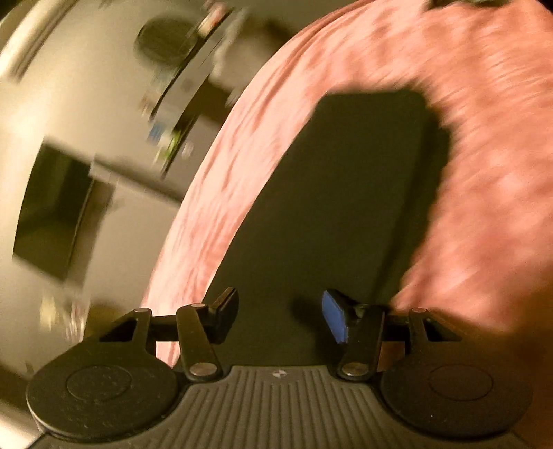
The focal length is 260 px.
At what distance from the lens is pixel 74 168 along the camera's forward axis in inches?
53.80

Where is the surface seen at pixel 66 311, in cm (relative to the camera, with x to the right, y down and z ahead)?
(-164.7, 58.8, 144.0)

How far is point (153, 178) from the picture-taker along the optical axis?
1.609 meters

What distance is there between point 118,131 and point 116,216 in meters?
0.626

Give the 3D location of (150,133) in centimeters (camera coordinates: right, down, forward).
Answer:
(-87.8, -69.4, 151.6)

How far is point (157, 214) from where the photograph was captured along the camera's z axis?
180.7 cm

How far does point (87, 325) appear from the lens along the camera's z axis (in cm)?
150.0

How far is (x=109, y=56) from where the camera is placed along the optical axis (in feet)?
3.965

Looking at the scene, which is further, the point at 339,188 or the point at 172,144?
the point at 172,144

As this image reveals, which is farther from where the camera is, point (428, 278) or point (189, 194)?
point (189, 194)

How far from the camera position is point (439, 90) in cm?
13.3

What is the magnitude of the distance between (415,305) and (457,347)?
2.10 inches

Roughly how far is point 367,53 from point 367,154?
0.485 feet

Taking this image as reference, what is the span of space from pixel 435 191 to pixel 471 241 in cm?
3.6

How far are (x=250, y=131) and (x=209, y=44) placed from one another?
4.374 feet

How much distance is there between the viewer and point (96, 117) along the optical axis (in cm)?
133.6

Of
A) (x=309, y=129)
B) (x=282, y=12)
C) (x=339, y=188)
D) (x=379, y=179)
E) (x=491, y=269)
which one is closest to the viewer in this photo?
(x=491, y=269)

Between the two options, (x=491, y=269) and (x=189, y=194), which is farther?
(x=189, y=194)

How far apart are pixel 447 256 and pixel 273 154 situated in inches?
9.09

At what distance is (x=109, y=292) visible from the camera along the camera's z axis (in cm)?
178.8

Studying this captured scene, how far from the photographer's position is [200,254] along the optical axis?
360 mm

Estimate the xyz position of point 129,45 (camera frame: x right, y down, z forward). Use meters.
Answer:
(-1.072, -1.350, 1.240)

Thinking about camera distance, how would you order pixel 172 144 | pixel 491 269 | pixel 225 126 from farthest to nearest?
pixel 172 144 → pixel 225 126 → pixel 491 269
